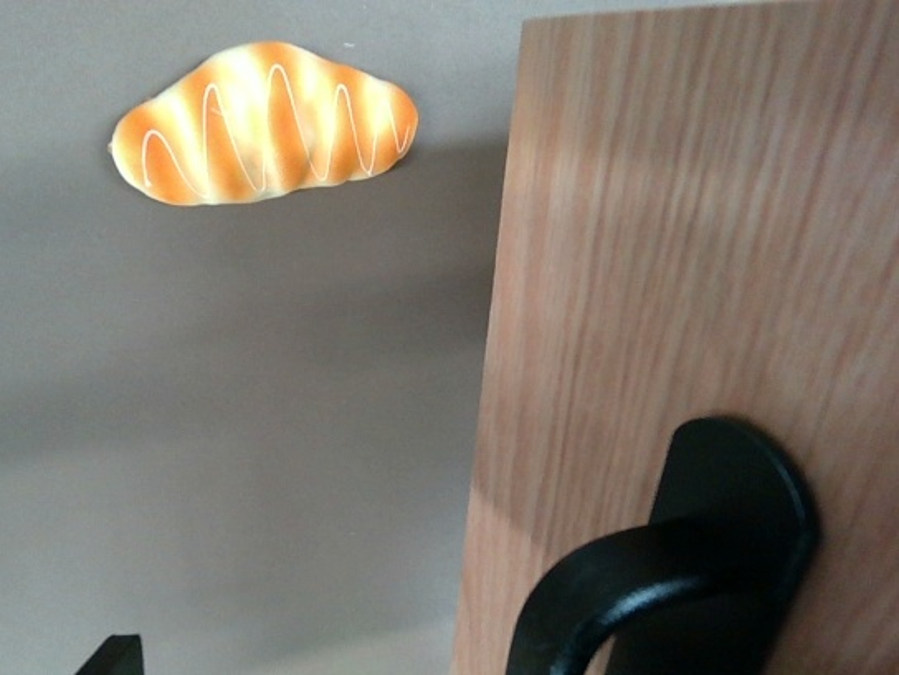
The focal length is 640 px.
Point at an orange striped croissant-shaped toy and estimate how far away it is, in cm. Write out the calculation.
Pixel: (261, 124)
Endpoints: (112, 151), (405, 91)
Span in the image = √((405 − 112)² + (151 − 91)²) = 299 px
Actual span ≈ 13.2 cm
Depth = focal length × actual span / span in the image = 640 × 13.2 / 299 = 28.3 cm
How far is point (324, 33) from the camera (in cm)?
28.8
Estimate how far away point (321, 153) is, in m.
0.280
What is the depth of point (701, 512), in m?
0.123
